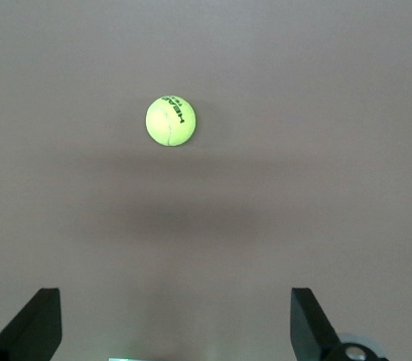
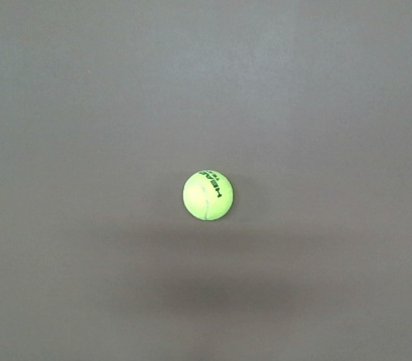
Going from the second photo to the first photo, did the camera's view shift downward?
yes
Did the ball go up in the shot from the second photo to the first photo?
yes
